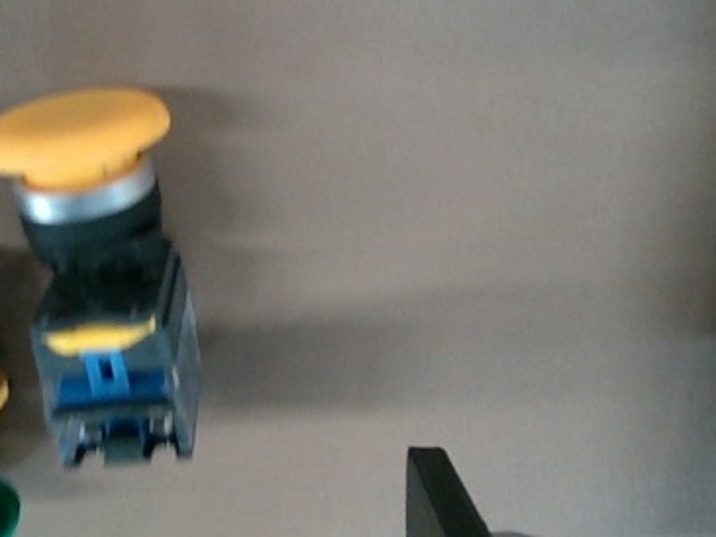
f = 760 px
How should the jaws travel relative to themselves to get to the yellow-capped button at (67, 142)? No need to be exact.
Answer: Roughly 2 cm left, 7 cm up and 1 cm back.
